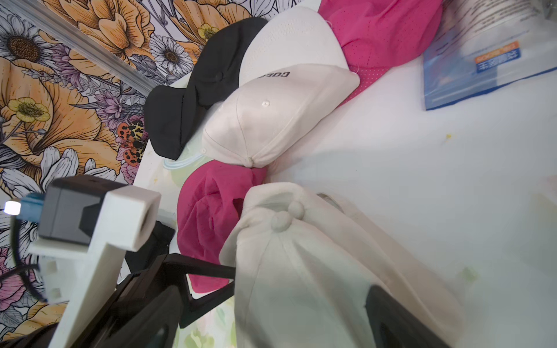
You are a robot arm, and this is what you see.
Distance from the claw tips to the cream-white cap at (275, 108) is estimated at 7 in.
